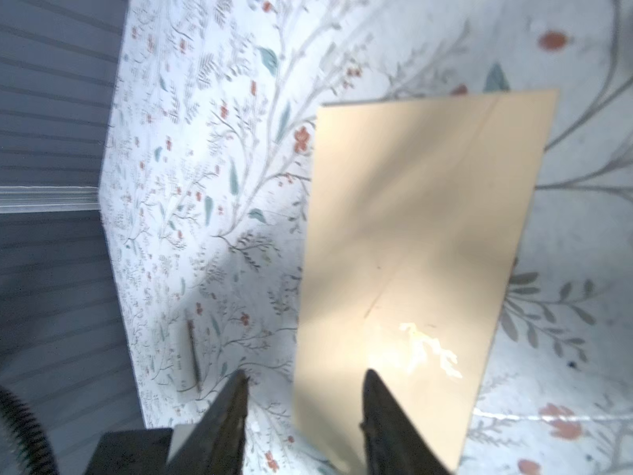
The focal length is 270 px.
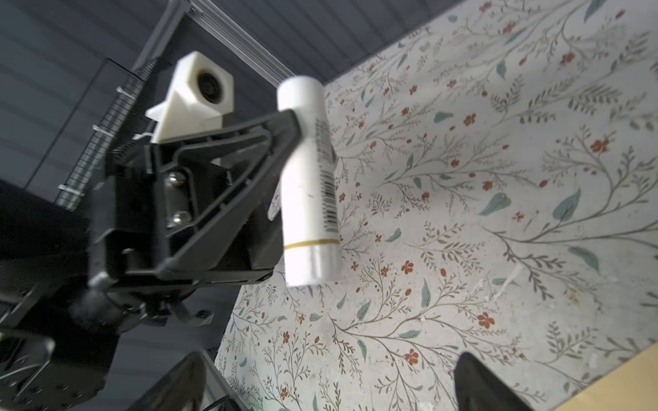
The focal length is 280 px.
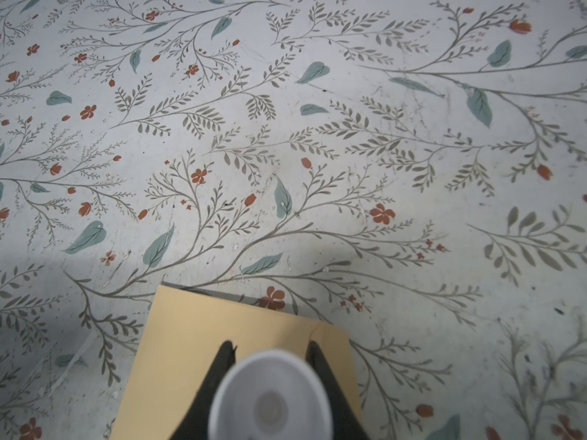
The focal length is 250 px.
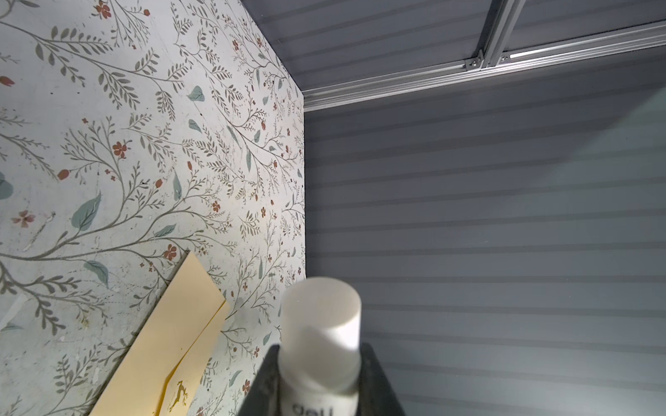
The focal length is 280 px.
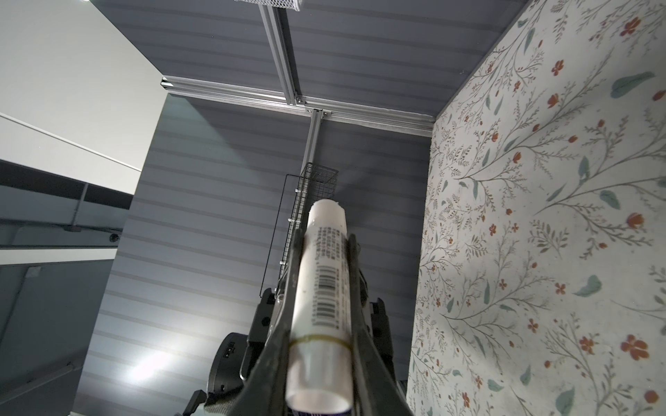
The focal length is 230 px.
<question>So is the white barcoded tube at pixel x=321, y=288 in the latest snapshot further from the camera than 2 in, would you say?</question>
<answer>yep</answer>
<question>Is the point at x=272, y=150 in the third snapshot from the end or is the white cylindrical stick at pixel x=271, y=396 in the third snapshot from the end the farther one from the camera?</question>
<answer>The point at x=272, y=150 in the third snapshot from the end is deeper.</answer>
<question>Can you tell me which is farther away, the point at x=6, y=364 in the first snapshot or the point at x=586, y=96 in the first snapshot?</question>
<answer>The point at x=6, y=364 in the first snapshot is more distant.</answer>
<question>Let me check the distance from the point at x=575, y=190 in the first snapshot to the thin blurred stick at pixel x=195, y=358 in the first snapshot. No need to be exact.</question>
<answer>About 15 in, straight-line.</answer>
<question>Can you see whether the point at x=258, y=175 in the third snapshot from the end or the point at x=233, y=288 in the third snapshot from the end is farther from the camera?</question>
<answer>My answer is the point at x=258, y=175 in the third snapshot from the end.</answer>
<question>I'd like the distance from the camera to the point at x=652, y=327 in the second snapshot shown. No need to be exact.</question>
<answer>Roughly 7 in from the viewpoint.</answer>
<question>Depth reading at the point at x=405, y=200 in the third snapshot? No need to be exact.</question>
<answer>The camera is 7 in from the point at x=405, y=200 in the third snapshot.</answer>
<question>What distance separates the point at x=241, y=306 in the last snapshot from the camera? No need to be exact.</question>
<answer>The depth is 28 in.</answer>
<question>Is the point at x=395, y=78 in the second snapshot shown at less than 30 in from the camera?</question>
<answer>yep</answer>
